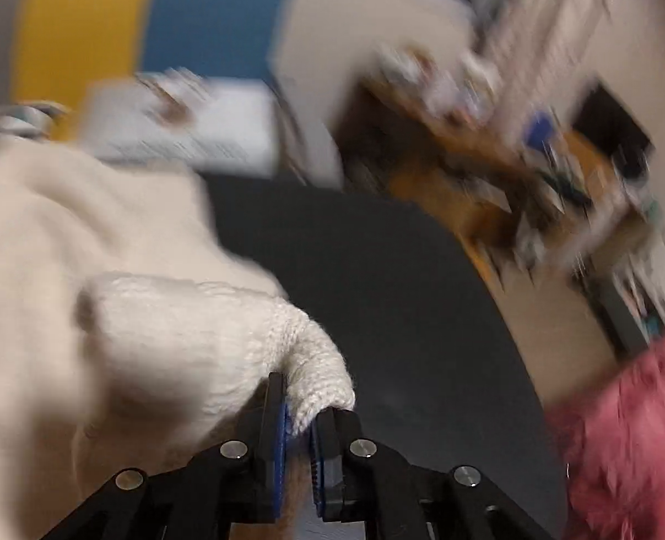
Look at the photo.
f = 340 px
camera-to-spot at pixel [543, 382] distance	97.8 cm
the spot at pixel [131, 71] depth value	65.2 cm
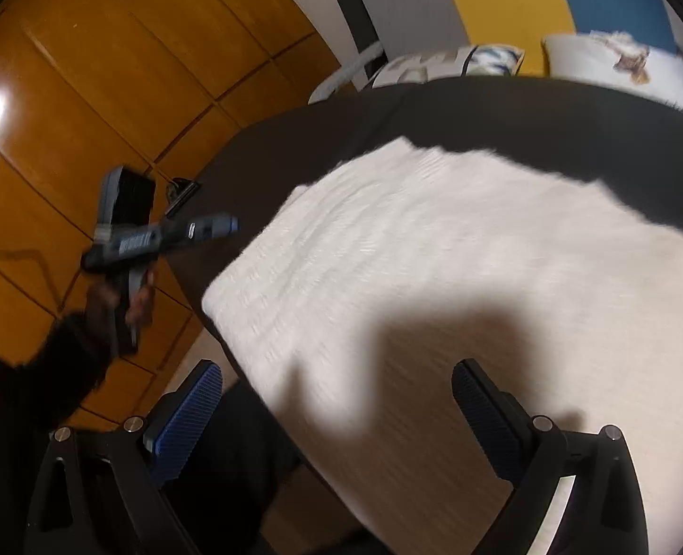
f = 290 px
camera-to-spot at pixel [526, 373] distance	12.3 cm
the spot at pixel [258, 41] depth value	103.3 cm
